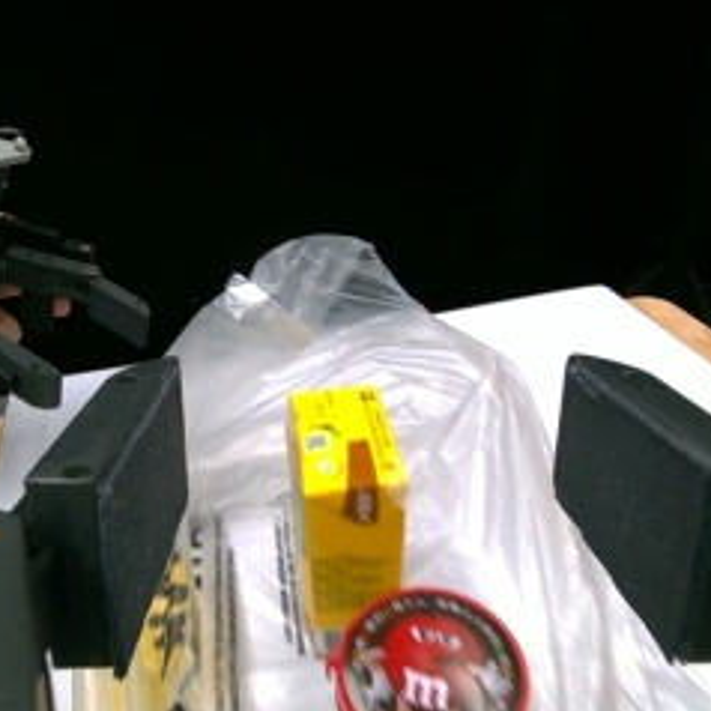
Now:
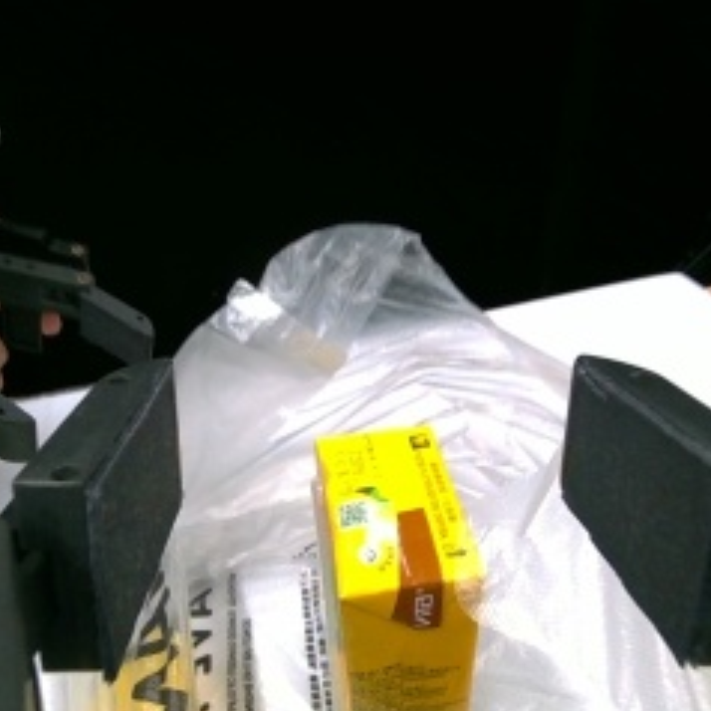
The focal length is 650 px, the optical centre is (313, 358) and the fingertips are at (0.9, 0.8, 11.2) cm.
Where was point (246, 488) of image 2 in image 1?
[232, 443]
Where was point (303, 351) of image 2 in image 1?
[283, 328]
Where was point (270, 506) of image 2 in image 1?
[251, 458]
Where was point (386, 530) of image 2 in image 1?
[339, 452]
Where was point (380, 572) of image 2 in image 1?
[334, 478]
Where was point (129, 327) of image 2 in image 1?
[131, 309]
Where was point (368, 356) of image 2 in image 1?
[332, 337]
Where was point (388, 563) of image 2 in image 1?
[339, 473]
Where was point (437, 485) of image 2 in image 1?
[378, 424]
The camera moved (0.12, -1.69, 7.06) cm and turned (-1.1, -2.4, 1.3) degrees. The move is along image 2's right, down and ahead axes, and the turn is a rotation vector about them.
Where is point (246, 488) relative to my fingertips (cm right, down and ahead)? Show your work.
Same point in image 1: (232, 443)
Lens distortion: small
With the camera's turn undone = (232, 443) rotated by (1.1, 2.4, -1.3) degrees = (261, 431)
Parallax in y = 431 − 488 = -57 px
Pixels from centre = 431 − 358 = 73 px
Depth = (focal length × move down − pixels from centre × move ahead) / parallax = (650 × (-1.69) − 73 × 7.06) / (-57) = (-1098.5 − 515.38) / (-57) = -1613.88 / (-57) = 28.3 cm
Right of the camera = (x − centre x) × depth / focal length = (246 − 313) × 28.3 / 650 = -2.9 cm
Down from the camera = (y − centre y) × depth / focal length = (488 − 358) × 28.3 / 650 = 5.7 cm
Offset = (right, down, depth) − fingertips = (-2.9, 5.7, 28.3) − (0.9, 0.8, 11.2) = (-3.8, 4.9, 17.1) cm
Between the fingers? no
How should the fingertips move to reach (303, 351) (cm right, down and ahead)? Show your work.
Same point in image 1: (283, 328)
Lens distortion: small
With the camera's turn undone = (283, 328) rotated by (1.1, 2.4, -1.3) degrees = (309, 316)
Parallax in y = 316 − 351 = -35 px
Pixels from centre = 316 − 358 = -42 px
Depth = (focal length × move down − pixels from centre × move ahead) / parallax = (650 × (-1.69) − (-42) × 7.06) / (-35) = (-1098.5 − (-296.52)) / (-35) = -801.98 / (-35) = 22.9 cm
Right of the camera = (x − centre x) × depth / focal length = (303 − 313) × 22.9 / 650 = -0.4 cm
Down from the camera = (y − centre y) × depth / focal length = (351 − 358) × 22.9 / 650 = -0.2 cm
Offset = (right, down, depth) − fingertips = (-0.4, -0.2, 22.9) − (0.9, 0.8, 11.2) = (-1.3, -1.0, 11.7) cm
Between the fingers? no
